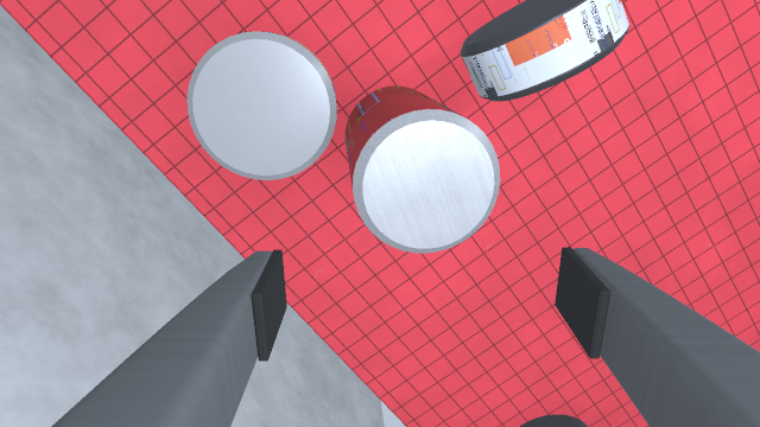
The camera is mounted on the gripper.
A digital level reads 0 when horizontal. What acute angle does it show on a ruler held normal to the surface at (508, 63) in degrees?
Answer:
45
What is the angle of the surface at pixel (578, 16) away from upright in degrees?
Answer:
83
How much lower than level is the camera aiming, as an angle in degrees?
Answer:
70
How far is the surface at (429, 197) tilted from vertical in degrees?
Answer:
90
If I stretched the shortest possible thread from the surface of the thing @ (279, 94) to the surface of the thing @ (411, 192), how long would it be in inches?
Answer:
0.3
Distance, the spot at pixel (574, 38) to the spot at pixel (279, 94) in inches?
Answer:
6.2
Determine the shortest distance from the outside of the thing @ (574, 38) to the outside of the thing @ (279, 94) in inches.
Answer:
3.0
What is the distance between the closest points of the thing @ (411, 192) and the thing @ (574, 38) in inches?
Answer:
0.8
